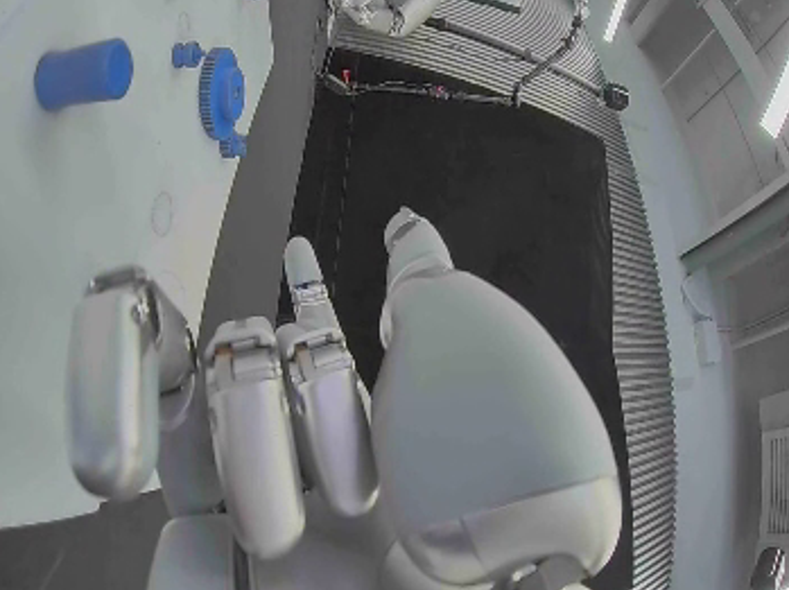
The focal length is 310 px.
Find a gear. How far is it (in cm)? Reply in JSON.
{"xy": [220, 91], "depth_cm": 19.8}
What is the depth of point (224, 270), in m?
0.292
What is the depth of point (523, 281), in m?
1.256
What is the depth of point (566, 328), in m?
1.276
